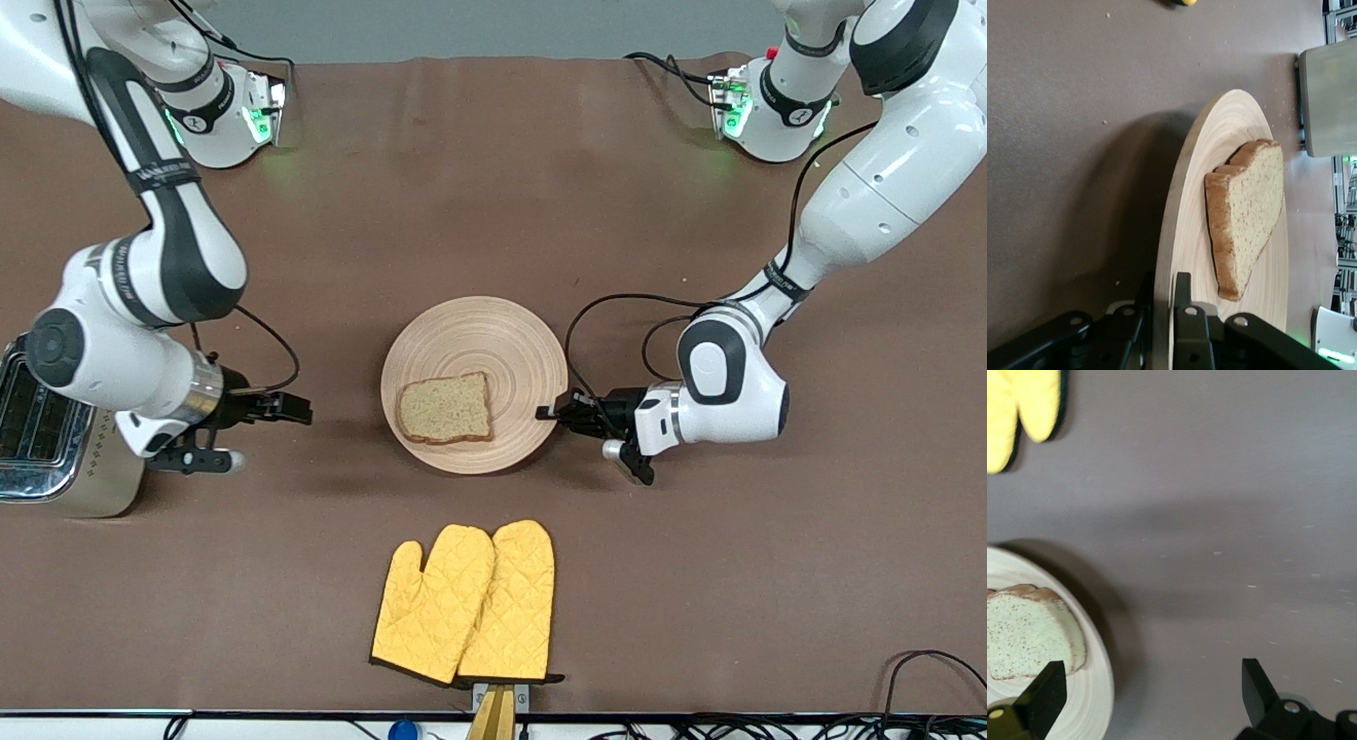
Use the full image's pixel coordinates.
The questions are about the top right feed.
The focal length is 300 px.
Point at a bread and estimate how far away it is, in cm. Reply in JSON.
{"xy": [1246, 212], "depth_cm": 24.1}
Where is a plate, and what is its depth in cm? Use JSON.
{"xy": [1192, 200], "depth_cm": 19.6}
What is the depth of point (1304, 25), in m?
0.812
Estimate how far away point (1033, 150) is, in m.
0.138
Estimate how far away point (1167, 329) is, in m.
0.128
